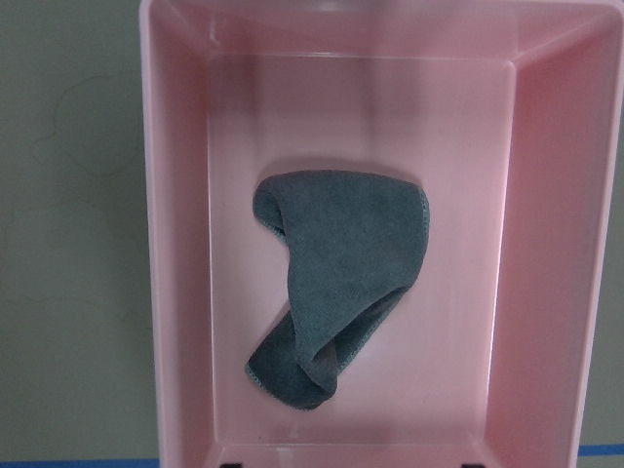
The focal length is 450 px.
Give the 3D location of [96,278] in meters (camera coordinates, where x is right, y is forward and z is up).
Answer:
(-0.167, 0.346, -0.035)

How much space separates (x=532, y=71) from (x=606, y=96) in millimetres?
79

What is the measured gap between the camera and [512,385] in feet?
1.100

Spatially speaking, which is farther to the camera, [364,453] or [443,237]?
[364,453]

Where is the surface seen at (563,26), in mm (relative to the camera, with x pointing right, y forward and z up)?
(143, 257, 118)

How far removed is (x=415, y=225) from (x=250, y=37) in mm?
174

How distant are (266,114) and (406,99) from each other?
0.102m

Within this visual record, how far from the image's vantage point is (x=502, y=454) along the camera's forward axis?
34.9 cm

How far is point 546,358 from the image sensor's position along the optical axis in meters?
0.295

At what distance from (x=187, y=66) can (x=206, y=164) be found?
0.236 feet

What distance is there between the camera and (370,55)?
319 millimetres

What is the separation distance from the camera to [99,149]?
33.0 centimetres

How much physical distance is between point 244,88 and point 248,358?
0.206 m

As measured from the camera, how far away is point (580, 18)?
242mm

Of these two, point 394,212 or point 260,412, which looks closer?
point 394,212

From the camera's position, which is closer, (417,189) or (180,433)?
(180,433)

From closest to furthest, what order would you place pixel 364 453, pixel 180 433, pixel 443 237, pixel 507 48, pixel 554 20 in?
pixel 554 20, pixel 180 433, pixel 507 48, pixel 443 237, pixel 364 453

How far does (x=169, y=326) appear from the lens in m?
0.257

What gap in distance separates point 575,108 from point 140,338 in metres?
0.343

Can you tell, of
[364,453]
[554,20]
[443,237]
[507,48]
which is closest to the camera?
[554,20]

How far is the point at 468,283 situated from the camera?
35.2 cm

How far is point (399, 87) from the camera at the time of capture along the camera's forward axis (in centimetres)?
32.6

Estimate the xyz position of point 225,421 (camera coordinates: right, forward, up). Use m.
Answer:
(-0.071, 0.366, -0.154)
